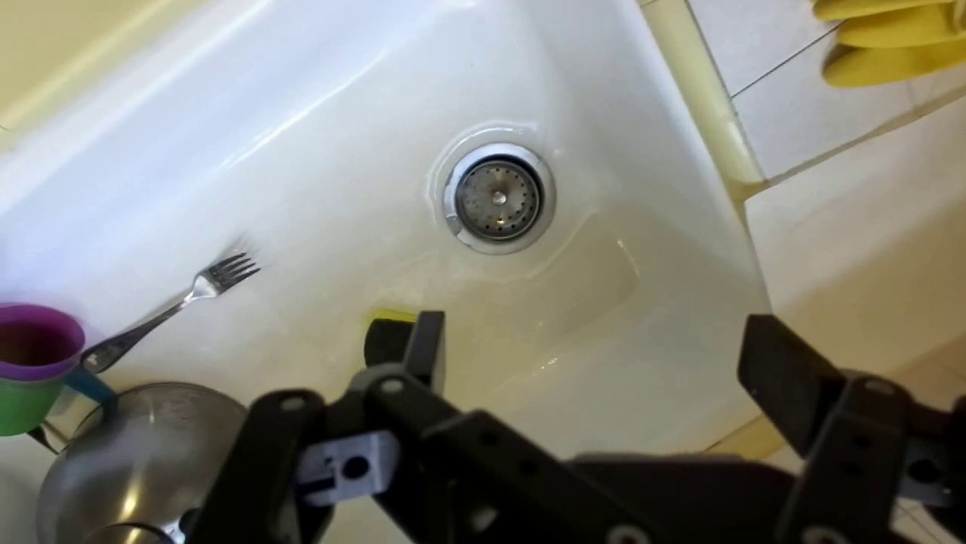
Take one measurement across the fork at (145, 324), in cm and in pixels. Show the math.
Physical size ≈ 19.6 cm
Opposite edges: (83, 366), (250, 257)
Apparent size = sqrt((250 - 83)^2 + (366 - 257)^2) = 199 px
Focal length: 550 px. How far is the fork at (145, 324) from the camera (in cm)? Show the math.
Depth = focal length * physical size / apparent size = 550 * 19.6 / 199 = 54.2 cm
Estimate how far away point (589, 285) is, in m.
0.582
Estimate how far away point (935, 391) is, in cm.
43.7
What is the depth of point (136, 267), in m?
0.506
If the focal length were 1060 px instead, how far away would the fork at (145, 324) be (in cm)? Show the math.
Depth = focal length * physical size / apparent size = 1060 * 19.6 / 199 = 104.4 cm
